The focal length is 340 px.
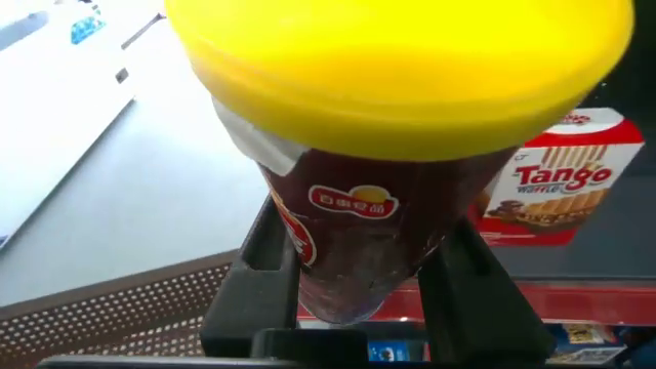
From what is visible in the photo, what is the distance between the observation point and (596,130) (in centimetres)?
23.0

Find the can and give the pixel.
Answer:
[369,226]
